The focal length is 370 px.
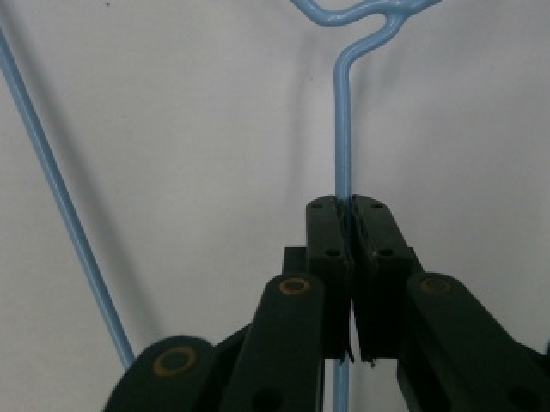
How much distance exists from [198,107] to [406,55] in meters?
0.071

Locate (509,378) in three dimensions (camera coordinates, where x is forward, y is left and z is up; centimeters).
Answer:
(4.4, -3.0, -2.2)

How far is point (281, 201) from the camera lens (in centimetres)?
12.7

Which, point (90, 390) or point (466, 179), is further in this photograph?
point (90, 390)

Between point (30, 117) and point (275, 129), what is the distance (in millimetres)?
85

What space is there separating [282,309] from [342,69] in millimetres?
68

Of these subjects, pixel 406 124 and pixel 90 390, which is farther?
pixel 90 390

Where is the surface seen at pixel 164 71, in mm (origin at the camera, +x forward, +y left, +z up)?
(128, 37, 45)

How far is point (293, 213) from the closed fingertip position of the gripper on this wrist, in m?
0.020

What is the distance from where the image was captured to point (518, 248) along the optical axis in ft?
0.387

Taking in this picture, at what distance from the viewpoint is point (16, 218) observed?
0.455 feet

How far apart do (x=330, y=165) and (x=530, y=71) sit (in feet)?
0.233

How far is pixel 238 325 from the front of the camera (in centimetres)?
13.2

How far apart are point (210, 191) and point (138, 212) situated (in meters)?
0.026

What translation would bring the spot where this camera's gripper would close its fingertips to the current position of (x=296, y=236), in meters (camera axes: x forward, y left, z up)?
(0.014, 0.012, -0.003)

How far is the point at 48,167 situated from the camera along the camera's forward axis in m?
0.136

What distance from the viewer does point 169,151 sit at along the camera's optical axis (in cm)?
13.0

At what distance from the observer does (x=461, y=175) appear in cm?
11.8

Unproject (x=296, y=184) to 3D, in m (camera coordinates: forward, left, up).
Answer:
(0.126, -0.007, 0.007)

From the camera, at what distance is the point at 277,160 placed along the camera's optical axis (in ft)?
0.412

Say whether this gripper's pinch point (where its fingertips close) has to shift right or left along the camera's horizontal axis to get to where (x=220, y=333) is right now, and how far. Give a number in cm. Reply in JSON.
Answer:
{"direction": "left", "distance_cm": 3.8}

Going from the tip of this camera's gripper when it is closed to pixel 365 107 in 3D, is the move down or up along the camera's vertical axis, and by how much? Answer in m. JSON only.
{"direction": "up", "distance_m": 0.040}

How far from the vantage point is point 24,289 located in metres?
0.140

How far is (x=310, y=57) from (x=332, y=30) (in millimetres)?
11
